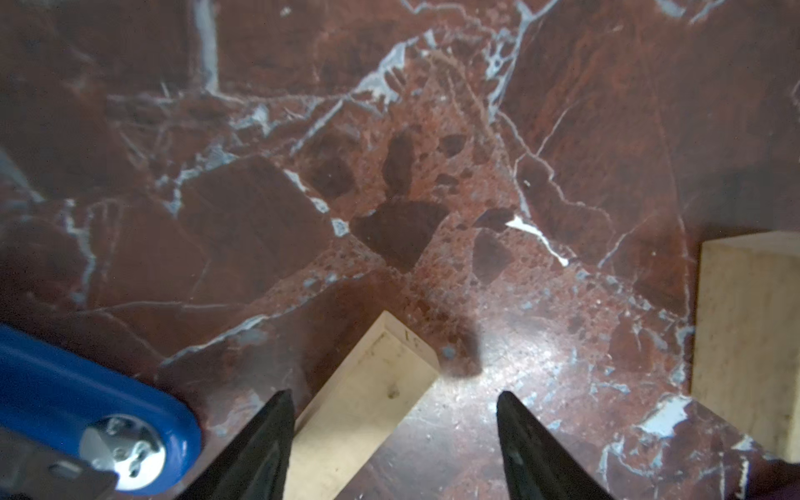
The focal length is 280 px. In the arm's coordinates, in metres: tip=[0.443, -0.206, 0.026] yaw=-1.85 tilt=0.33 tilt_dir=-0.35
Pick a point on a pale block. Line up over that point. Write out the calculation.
Pale block: pixel (368, 390)
Where the gripper would land: (396, 411)
Error right in the image ~ -0.009 m
Error up in the image ~ 0.008 m
Image right, in the arm's axes = (cos(yaw), sin(yaw)) = (cos(-1.85), sin(-1.85)) = (-0.276, -0.961)
Image up, in the arm's axes = (-sin(yaw), cos(yaw)) = (0.961, -0.276)
Move = error right * image right + error up * image up = -0.009 * (-0.276, -0.961) + 0.008 * (0.961, -0.276) = (0.010, 0.006) m
New position = tip + move = (0.443, -0.206) + (0.010, 0.006) = (0.453, -0.200) m
Length of the move = sqrt(0.010**2 + 0.006**2) = 0.012 m
Already lined up (within 0.02 m)? 0.012 < 0.02, so yes
